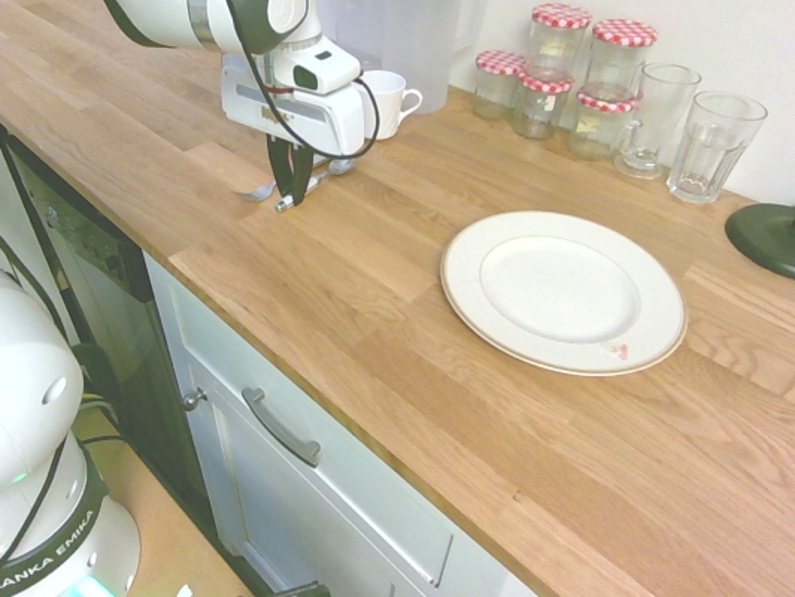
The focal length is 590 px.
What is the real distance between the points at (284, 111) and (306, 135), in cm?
3.9
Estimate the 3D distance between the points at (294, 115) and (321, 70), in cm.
7.9
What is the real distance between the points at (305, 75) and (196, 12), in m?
0.134
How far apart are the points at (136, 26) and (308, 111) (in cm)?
19.6
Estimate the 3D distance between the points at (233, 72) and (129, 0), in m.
0.181
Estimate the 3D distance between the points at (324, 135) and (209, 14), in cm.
19.1
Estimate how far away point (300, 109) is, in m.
0.663
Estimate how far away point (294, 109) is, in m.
0.669
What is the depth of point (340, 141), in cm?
64.1
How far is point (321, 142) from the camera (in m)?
0.664
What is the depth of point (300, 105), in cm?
66.0
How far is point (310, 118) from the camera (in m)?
0.657
